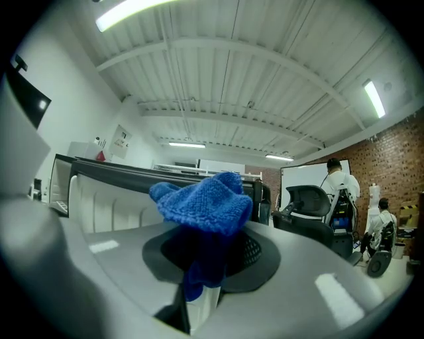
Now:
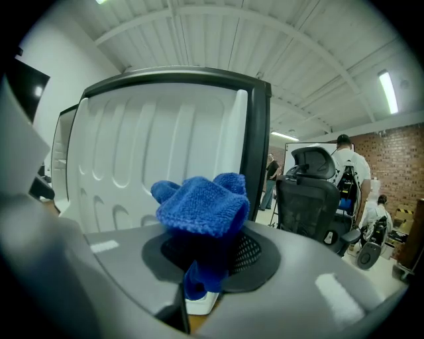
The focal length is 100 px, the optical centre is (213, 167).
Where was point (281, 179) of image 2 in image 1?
[277, 215]
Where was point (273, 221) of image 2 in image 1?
hidden
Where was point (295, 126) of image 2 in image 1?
[288, 147]
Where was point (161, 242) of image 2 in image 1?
on the gripper
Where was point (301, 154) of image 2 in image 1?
[295, 191]
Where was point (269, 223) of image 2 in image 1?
hidden
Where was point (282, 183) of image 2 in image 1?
[279, 221]
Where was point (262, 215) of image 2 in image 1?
hidden
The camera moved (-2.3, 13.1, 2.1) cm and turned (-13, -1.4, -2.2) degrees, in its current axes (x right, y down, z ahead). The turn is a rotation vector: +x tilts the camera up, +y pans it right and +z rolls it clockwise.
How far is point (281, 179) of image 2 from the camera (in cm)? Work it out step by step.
Same point in image 1: (277, 215)
Lens distortion: too large to triangulate
Depth by eye ≈ 61.2 cm
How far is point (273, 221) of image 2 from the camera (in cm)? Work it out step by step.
Same point in image 1: hidden, so can't triangulate
Depth by eye ≈ 186.1 cm
